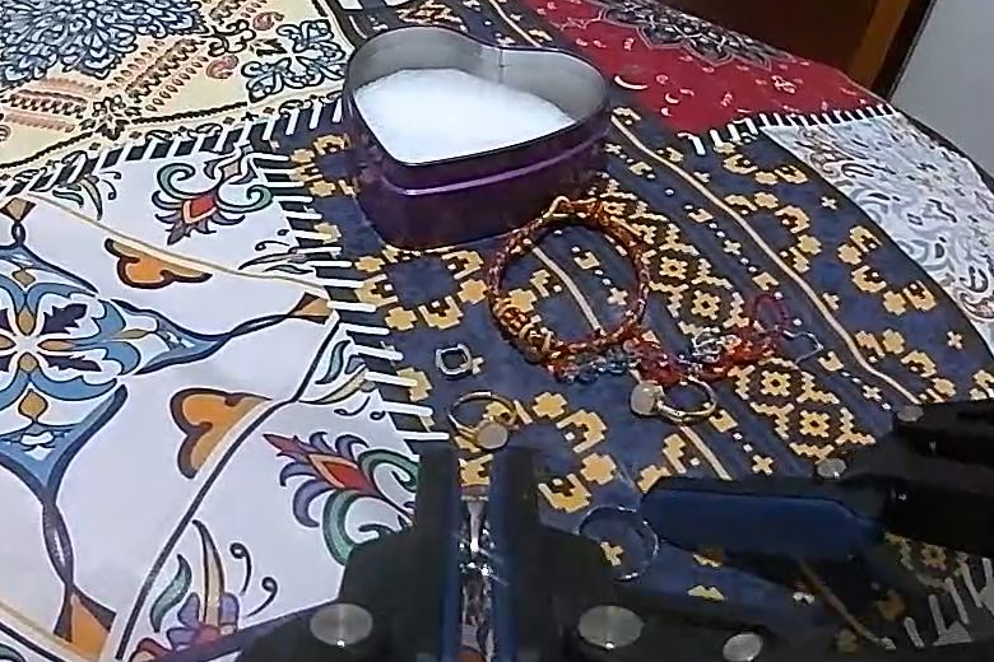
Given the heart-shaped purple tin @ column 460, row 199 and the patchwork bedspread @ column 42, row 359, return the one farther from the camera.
heart-shaped purple tin
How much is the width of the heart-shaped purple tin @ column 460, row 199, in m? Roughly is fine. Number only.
0.09
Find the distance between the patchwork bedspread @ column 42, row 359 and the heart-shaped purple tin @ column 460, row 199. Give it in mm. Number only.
138
